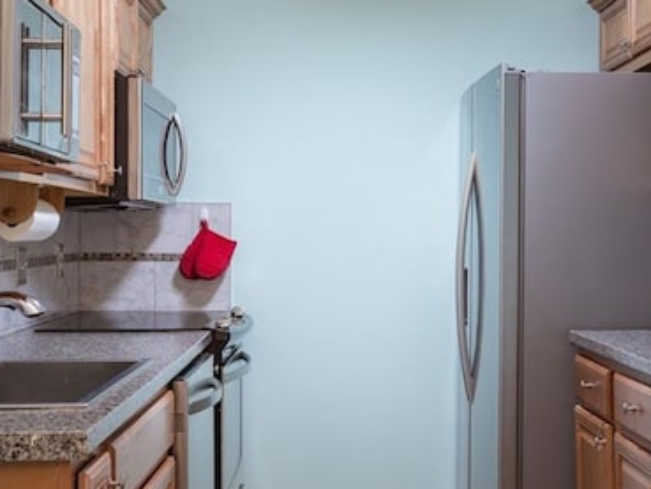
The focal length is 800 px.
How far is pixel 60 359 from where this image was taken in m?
2.05

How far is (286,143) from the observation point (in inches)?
130

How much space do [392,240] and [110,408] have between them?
201cm

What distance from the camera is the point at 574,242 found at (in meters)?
2.58

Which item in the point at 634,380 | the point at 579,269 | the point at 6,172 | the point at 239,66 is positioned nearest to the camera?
the point at 6,172

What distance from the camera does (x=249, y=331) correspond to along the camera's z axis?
3218 mm

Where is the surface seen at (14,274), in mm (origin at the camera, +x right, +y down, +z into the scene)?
(-1025, 99, 2606)

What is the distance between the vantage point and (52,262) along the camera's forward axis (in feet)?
9.83

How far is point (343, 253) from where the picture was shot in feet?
10.9

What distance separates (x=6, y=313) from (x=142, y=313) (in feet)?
2.56

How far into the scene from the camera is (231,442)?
2.86 meters

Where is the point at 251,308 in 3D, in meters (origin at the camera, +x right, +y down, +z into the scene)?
(-0.31, 0.26, 3.30)

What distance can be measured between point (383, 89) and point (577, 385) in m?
1.42

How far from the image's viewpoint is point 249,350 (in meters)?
3.28

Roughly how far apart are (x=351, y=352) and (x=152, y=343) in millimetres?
1156

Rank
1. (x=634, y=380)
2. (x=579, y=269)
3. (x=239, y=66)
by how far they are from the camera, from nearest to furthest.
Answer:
(x=634, y=380) → (x=579, y=269) → (x=239, y=66)

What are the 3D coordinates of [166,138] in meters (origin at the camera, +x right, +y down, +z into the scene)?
(-0.58, -0.38, 2.89)

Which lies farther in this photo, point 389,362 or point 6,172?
point 389,362

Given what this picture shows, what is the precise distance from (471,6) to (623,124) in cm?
100

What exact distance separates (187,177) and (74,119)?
1524 millimetres

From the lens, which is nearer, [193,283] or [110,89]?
[110,89]

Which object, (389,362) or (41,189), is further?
(389,362)

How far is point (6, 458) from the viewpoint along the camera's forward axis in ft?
4.07
